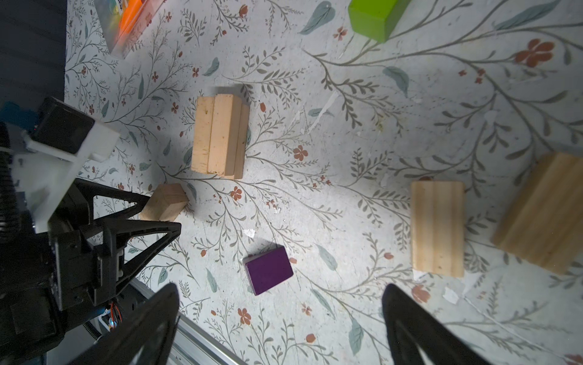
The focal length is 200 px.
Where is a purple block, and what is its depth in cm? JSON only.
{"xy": [268, 268], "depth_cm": 20.0}
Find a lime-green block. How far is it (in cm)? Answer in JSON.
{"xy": [375, 15], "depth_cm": 13.9}
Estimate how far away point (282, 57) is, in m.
0.203
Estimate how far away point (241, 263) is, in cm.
23.6
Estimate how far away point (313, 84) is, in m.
0.190
